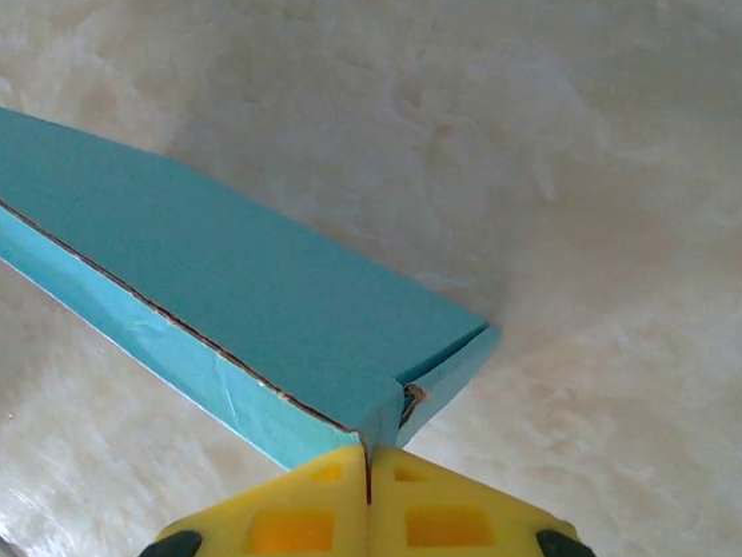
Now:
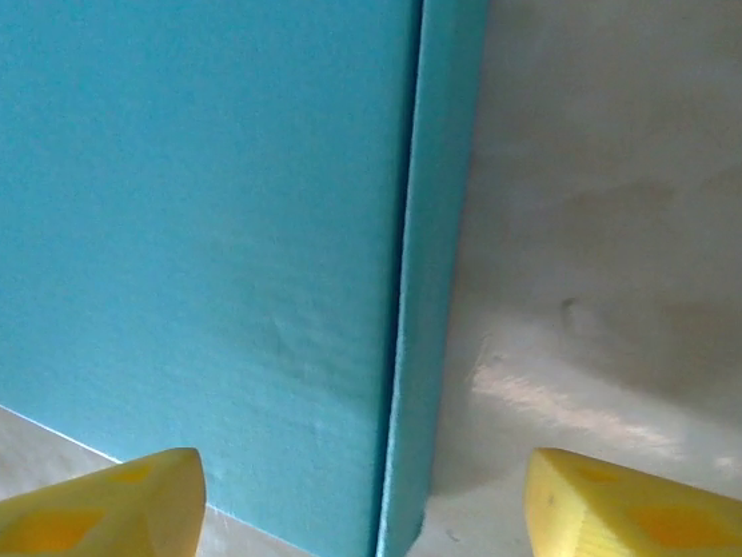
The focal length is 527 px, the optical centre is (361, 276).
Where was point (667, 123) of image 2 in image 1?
[510, 439]
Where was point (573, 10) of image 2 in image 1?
[482, 380]
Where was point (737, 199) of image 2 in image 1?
[531, 479]
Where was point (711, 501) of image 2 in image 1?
on the gripper
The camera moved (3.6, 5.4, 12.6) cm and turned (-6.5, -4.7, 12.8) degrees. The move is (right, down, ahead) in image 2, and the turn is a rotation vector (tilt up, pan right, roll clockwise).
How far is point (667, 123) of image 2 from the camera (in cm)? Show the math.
In image 1: (510, 439)
Lens distortion: small
With the camera's turn undone = (510, 439) rotated by (6.5, 4.7, -12.8) degrees = (580, 338)
Parallax in y = 338 - 123 = 215 px
Pixels from centre = 338 - 276 = 62 px
Depth = (focal length * move down - pixels from centre * move ahead) / parallax = (527 * 5.4 - 62 * 12.6) / 215 = (2845.8 - 781.2) / 215 = 2064.6 / 215 = 9.6 cm
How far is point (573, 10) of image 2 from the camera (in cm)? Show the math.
In image 1: (482, 380)
Lens distortion: small
With the camera's turn undone = (482, 380) rotated by (6.5, 4.7, -12.8) degrees = (540, 287)
Parallax in y = 287 - 10 = 277 px
Pixels from centre = 287 - 276 = 11 px
Depth = (focal length * move down - pixels from centre * move ahead) / parallax = (527 * 5.4 - 11 * 12.6) / 277 = (2845.8 - 138.6) / 277 = 2707.2 / 277 = 9.8 cm
